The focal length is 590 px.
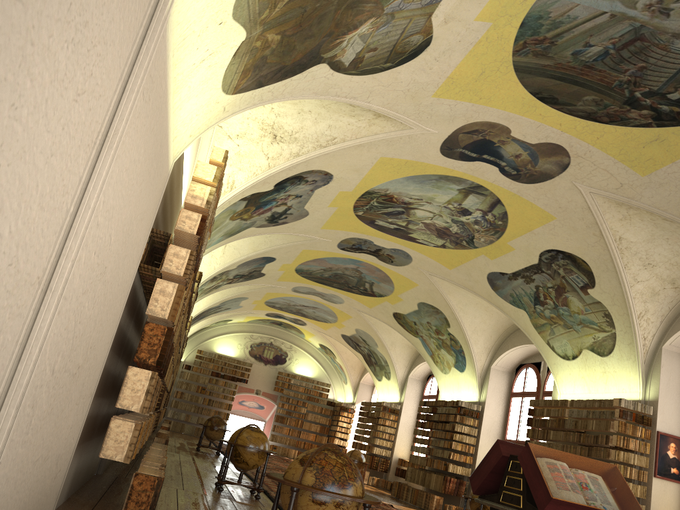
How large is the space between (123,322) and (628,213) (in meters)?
9.74

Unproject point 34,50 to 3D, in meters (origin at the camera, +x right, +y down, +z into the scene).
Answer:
(-1.23, -0.87, 2.37)

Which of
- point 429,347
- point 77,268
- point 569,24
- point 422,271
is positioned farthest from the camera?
point 429,347

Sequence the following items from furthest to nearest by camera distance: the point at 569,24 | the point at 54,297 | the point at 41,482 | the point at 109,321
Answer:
the point at 569,24
the point at 109,321
the point at 41,482
the point at 54,297

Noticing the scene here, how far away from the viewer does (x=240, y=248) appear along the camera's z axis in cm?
1869

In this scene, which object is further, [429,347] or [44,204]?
[429,347]

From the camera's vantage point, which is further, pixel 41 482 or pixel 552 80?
pixel 552 80

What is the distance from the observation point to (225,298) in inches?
1037

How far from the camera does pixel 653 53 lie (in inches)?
322

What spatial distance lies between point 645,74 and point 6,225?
8.80 meters

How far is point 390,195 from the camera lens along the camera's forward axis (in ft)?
47.3

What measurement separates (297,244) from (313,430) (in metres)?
20.2

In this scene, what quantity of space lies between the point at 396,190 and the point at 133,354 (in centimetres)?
699

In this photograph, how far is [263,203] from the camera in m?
13.6

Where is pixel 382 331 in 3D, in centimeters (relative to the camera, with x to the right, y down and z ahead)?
(199, 302, 2739)

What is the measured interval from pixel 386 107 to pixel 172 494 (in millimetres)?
7562

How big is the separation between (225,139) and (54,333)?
25.9 ft

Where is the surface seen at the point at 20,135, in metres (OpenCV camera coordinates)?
(-1.35, -0.56, 2.48)

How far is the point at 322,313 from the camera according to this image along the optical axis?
29783 mm

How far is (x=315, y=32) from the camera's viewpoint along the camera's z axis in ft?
23.1

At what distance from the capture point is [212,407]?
1389 inches

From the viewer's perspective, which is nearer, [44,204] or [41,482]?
[44,204]

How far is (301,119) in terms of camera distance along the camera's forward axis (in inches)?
424
